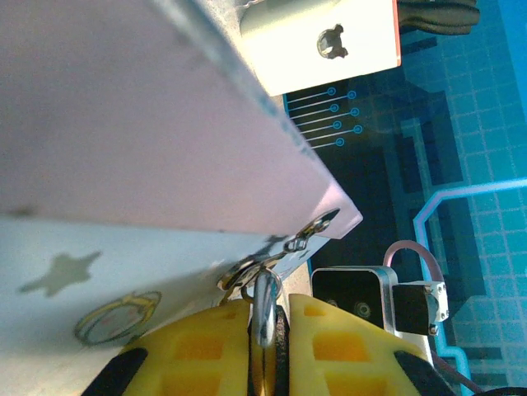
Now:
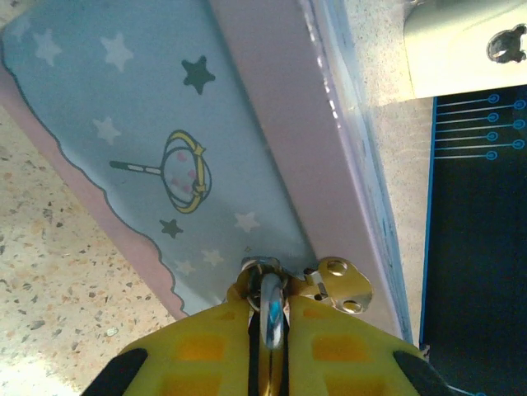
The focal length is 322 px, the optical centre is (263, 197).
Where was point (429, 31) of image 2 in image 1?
[264, 31]
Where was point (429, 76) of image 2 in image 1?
[273, 74]
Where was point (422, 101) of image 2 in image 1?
[273, 100]
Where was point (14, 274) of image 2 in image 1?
out of view
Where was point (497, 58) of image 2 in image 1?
[327, 55]
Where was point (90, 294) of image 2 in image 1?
out of view
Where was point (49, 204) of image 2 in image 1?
out of view
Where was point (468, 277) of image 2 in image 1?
[344, 255]
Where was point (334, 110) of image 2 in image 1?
moved
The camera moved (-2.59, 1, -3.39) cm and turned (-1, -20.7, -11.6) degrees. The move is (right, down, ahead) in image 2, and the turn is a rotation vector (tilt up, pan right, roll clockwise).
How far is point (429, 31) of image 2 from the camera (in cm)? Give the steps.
In image 1: (264, 31)
Lens distortion: small
Without the rotation = (264, 31) rotated by (1, 20.7, 11.6) degrees = (425, 25)
Disparity in y = 25 - 31 = -6 px, too small to triangulate
Depth by eye: about 43.4 cm
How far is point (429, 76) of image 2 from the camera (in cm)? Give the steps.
In image 1: (273, 74)
Lens distortion: small
Without the rotation = (273, 74) rotated by (1, 20.7, 11.6) degrees = (425, 73)
Disparity in x = 425 - 429 = -4 px, too small to triangulate
Depth by eye: about 46.9 cm
